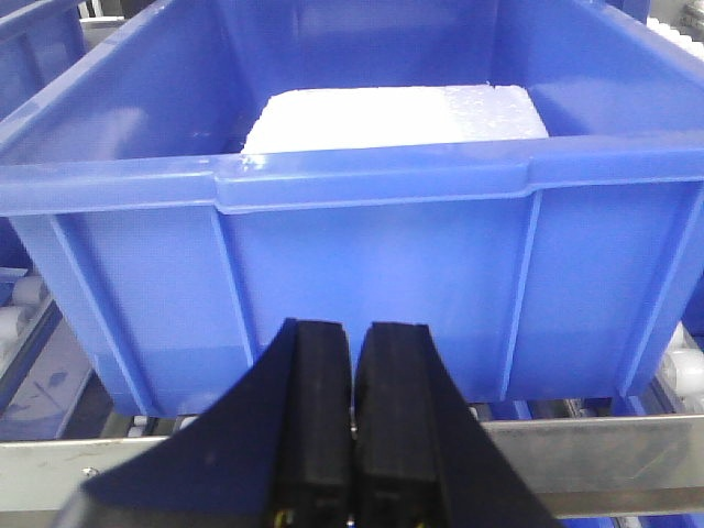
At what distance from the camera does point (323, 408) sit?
3.51 inches

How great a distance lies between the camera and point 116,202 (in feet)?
0.718

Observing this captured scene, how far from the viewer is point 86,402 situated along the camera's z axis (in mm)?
323

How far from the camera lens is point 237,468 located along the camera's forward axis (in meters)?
0.067

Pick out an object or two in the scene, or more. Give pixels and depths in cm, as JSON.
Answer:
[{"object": "blue crate", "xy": [363, 210], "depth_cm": 23.6}, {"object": "white foam block", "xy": [396, 116], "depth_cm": 47.8}]

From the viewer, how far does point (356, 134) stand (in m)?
0.453

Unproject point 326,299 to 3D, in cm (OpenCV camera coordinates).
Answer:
(-0.7, 3.0, 27.0)

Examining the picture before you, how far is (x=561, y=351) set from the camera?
0.970ft

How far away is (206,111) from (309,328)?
0.461 metres

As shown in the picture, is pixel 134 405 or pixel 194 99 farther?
pixel 194 99

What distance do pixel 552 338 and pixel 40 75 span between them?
20.64 inches

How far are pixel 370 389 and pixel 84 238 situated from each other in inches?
7.66

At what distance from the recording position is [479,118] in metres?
0.466

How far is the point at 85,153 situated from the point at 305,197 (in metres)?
0.160

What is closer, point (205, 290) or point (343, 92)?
point (205, 290)

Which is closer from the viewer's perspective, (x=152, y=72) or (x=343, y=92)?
(x=152, y=72)

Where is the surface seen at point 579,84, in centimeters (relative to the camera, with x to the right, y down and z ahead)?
(17.7, -11.5, 40.3)

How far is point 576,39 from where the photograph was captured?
406 millimetres
